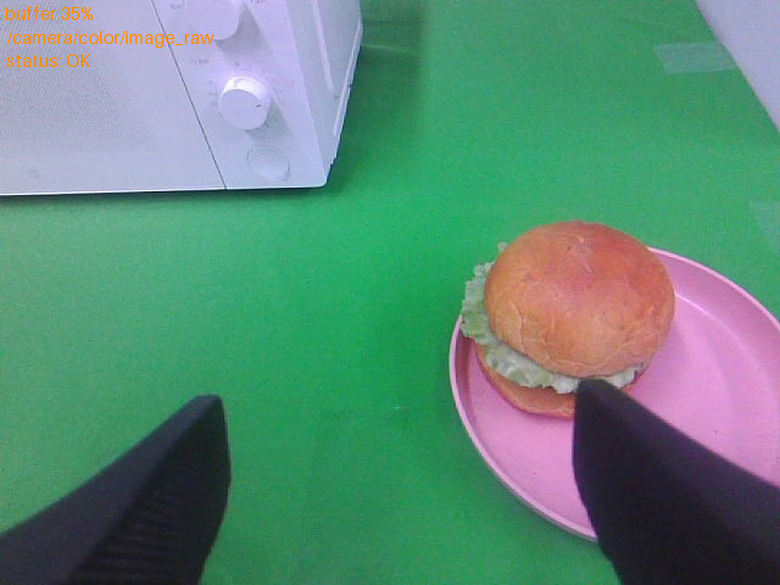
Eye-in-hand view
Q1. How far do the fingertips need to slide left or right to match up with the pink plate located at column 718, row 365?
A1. Right 21.7 cm.

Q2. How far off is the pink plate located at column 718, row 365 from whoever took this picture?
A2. 39.9 cm.

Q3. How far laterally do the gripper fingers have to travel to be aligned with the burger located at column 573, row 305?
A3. Right 10.0 cm.

